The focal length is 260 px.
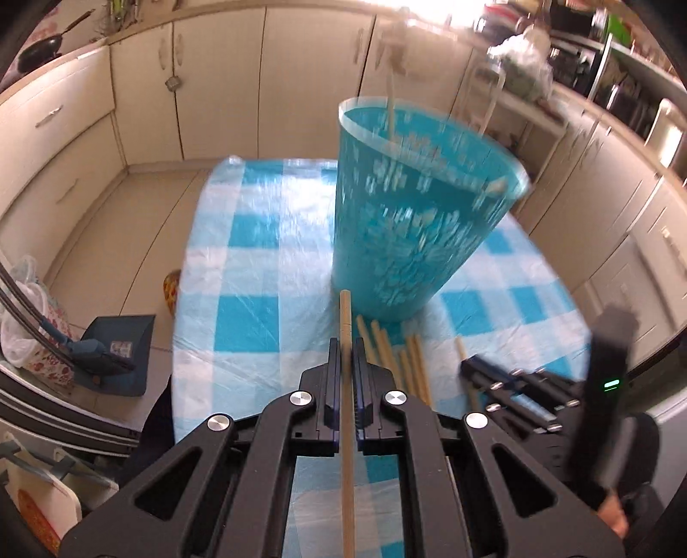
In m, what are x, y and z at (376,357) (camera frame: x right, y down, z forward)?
(0.029, 0.067, 0.217)

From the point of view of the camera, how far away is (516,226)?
384mm

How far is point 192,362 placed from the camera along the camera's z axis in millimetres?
182

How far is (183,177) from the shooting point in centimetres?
99.3

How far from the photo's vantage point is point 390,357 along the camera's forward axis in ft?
0.710

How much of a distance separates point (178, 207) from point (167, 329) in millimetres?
536

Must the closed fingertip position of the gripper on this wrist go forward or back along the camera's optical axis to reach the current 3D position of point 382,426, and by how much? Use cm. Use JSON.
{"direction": "back", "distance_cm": 6.1}

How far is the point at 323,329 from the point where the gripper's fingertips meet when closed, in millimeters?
97

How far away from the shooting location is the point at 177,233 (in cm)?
80.3

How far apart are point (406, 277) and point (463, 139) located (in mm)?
133

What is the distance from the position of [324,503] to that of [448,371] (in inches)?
6.11

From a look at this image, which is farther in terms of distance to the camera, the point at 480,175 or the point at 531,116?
the point at 531,116

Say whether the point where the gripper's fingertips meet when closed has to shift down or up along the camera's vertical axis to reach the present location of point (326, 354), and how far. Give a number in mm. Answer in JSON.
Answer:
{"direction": "down", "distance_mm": 27}

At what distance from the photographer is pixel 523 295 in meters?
0.292

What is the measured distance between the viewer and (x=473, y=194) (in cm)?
11.4

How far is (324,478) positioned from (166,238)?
929mm

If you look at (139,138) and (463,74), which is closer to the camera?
(463,74)

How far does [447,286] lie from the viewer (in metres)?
0.281

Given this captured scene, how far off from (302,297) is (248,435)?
179 millimetres

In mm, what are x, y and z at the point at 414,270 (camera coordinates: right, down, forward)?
(48, -6, 171)

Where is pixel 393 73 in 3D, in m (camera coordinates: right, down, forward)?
(0.184, -0.729, 0.715)

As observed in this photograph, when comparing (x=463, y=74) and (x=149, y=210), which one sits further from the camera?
(x=149, y=210)

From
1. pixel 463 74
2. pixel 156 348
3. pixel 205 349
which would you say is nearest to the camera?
pixel 205 349

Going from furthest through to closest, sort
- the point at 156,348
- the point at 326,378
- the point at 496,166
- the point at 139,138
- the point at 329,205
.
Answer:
the point at 139,138, the point at 156,348, the point at 329,205, the point at 496,166, the point at 326,378

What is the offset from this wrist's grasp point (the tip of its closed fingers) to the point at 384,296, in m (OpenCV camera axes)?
(0.034, -0.021, 0.074)

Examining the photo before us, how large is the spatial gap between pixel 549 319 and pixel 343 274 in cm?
28.7

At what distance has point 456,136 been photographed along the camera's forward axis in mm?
189
